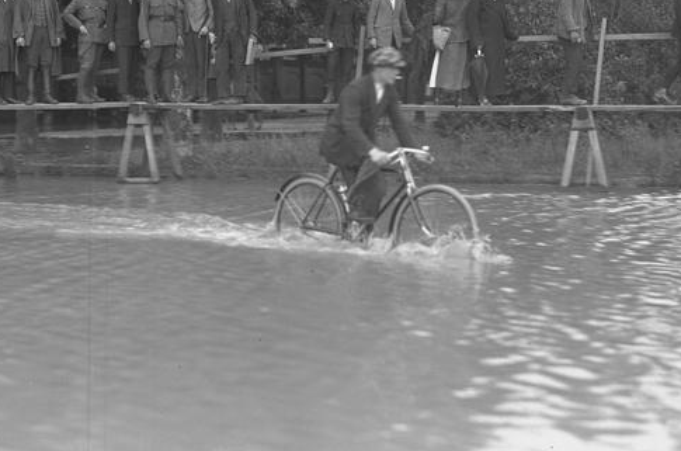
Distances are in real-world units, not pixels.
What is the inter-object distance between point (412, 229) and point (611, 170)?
23.5ft

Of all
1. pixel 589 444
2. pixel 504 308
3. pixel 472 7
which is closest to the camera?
pixel 589 444

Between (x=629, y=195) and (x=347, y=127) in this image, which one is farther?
(x=629, y=195)

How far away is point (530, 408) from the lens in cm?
686

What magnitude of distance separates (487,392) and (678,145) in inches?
457

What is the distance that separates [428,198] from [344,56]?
859cm

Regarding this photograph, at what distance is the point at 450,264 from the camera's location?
11.3 metres

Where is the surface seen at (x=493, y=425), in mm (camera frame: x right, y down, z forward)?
(685, 892, 6568)

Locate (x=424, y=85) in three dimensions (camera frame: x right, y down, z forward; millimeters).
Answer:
(1143, -1906, 19830)

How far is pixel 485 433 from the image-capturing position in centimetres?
643

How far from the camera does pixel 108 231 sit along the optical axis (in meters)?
13.3

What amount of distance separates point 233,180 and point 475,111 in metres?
3.14

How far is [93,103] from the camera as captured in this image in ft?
61.9

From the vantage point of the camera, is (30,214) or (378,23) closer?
(30,214)

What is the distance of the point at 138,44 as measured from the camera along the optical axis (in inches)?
764

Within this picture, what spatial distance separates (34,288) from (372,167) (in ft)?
10.1

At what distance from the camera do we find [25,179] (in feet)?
61.4

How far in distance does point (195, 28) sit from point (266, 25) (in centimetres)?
1229

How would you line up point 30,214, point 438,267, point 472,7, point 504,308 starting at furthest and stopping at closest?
point 472,7
point 30,214
point 438,267
point 504,308

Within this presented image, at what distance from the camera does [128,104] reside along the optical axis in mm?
18384

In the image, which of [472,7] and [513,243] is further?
[472,7]

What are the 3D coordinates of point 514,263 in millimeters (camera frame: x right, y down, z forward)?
(1351, 294, 11367)

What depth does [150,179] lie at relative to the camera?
18.1 metres
